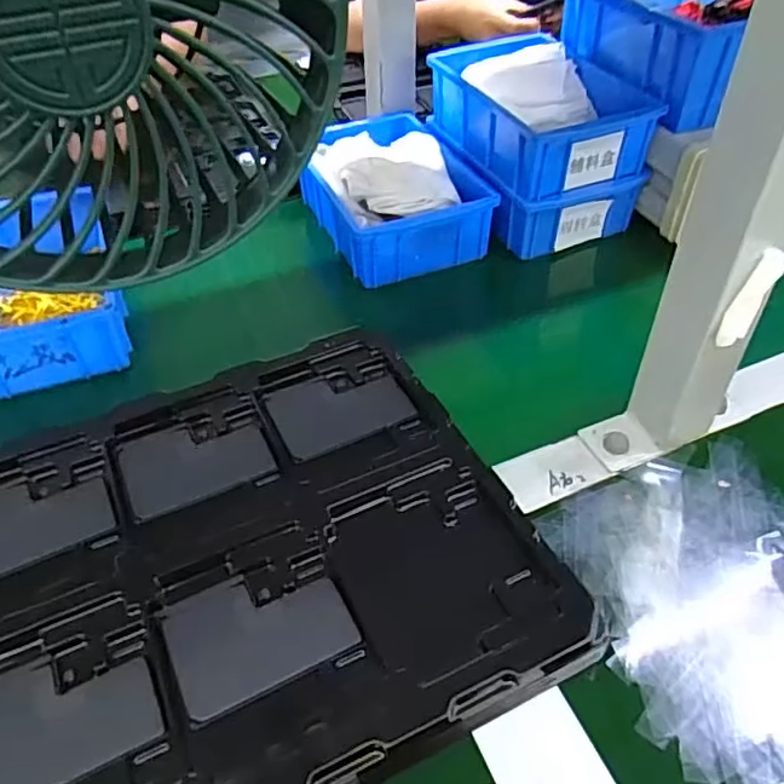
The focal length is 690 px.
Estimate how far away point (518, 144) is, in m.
0.632
